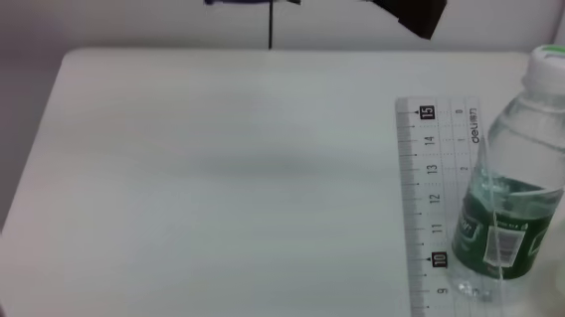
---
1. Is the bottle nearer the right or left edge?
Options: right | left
right
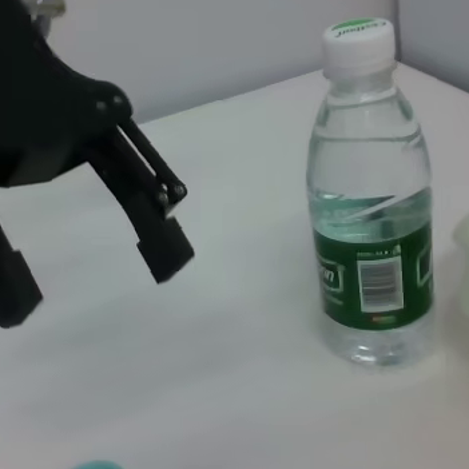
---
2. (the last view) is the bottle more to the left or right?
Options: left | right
right
